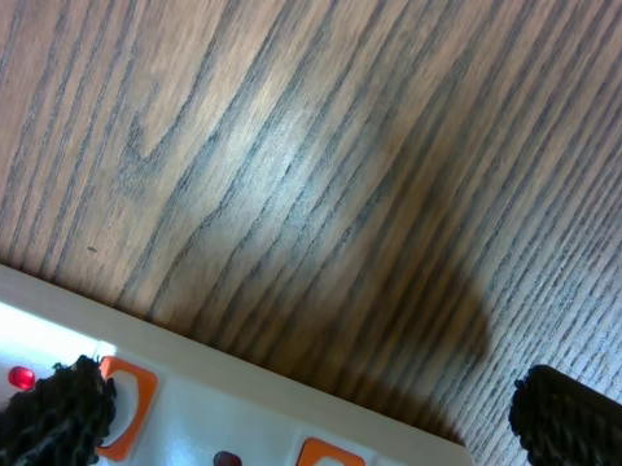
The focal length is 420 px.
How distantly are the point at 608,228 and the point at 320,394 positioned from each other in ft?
0.28

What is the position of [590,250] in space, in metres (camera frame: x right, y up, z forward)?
(0.070, -0.004, 0.103)

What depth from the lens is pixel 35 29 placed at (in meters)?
0.11

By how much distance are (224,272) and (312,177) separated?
1.41 inches

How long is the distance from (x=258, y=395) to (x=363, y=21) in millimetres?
96

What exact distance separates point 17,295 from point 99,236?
0.99 inches

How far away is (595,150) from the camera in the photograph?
0.10 metres

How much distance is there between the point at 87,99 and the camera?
115 mm

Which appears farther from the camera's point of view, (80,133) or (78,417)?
(80,133)

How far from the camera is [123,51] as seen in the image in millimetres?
111

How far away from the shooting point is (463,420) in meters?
0.12

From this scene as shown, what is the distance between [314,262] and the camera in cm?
11.3

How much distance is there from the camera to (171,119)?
0.11m

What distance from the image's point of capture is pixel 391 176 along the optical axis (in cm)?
10.7

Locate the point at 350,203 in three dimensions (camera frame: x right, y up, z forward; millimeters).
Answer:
(10, 8, 109)

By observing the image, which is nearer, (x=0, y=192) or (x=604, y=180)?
(x=604, y=180)

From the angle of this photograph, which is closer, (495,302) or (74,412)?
(74,412)

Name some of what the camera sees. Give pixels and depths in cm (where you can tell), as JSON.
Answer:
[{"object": "strip", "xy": [210, 390], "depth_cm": 10.3}, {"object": "red switch", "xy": [21, 379]}]
